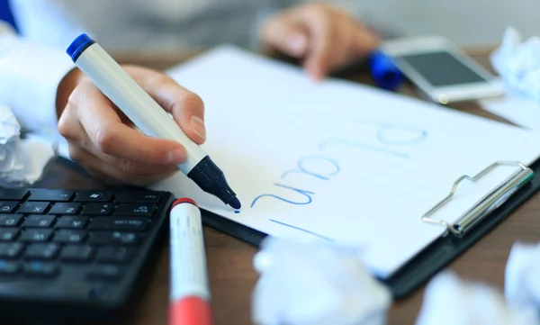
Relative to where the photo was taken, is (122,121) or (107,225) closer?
(107,225)

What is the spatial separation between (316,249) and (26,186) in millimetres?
234

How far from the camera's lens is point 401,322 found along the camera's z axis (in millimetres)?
259

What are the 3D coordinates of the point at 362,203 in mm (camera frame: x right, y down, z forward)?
(58, 26, 342)

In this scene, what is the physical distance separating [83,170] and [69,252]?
5.2 inches

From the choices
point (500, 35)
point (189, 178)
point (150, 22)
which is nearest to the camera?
point (189, 178)

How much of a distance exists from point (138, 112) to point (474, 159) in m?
0.23

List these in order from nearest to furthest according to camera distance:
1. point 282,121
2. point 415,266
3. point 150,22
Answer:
1. point 415,266
2. point 282,121
3. point 150,22

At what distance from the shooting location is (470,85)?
0.50m

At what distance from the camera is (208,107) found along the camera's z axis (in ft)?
1.59

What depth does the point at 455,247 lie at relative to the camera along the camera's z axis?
0.30 m

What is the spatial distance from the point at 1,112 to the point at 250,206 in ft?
0.61

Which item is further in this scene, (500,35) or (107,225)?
(500,35)

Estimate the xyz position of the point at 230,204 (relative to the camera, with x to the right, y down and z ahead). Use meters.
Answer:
(-0.02, 0.03, 0.34)

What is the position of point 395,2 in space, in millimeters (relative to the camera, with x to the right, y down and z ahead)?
(257, -328, 1105)

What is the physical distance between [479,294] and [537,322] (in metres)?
0.03

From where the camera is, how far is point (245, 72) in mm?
559

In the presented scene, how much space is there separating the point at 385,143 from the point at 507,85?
0.56 ft

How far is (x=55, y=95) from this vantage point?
1.36 feet

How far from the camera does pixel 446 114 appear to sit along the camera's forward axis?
1.50ft

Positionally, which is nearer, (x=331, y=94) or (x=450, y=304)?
(x=450, y=304)

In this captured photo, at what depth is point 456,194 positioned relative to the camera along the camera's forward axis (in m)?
0.34

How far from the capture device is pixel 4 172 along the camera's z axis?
1.20 ft
